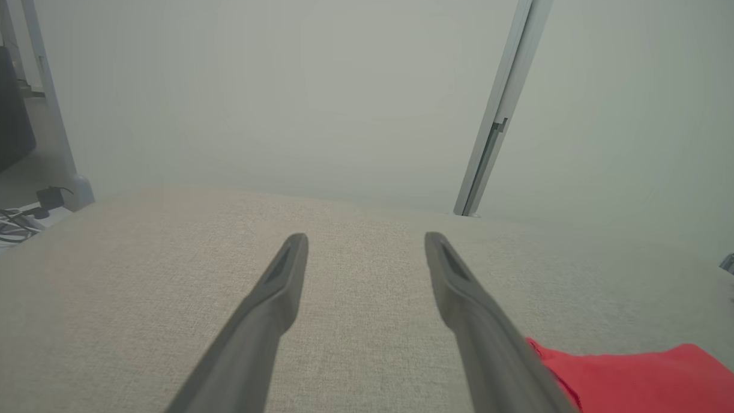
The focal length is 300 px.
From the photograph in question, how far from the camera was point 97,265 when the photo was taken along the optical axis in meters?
0.288

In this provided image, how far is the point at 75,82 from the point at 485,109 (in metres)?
0.912

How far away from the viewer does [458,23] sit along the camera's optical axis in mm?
617

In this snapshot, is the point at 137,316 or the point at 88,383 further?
the point at 137,316

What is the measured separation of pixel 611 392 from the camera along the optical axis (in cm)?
20.0

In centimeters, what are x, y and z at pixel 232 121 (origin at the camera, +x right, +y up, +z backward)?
(-30.8, 19.4, -68.0)

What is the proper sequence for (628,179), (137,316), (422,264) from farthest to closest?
1. (628,179)
2. (422,264)
3. (137,316)

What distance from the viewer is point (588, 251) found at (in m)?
0.444

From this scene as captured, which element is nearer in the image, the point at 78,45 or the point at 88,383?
the point at 88,383

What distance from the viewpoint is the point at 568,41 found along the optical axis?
0.650 meters

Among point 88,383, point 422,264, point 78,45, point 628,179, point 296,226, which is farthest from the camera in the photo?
point 628,179

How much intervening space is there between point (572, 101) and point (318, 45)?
618mm

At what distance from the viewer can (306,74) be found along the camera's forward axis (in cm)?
64.5

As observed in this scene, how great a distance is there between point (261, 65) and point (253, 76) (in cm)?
2.9

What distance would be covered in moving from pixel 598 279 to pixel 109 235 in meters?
0.591

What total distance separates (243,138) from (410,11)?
0.461m

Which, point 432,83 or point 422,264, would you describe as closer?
point 422,264

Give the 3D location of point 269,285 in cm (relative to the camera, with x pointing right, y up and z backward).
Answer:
(-2.6, -2.1, -8.1)

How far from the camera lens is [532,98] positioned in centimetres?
71.0

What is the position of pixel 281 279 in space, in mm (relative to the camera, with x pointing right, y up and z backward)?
(-24, -20, -83)

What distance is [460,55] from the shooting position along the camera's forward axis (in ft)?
2.122

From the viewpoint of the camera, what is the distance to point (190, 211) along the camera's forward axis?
40.3 centimetres

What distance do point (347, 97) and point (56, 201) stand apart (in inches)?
42.73
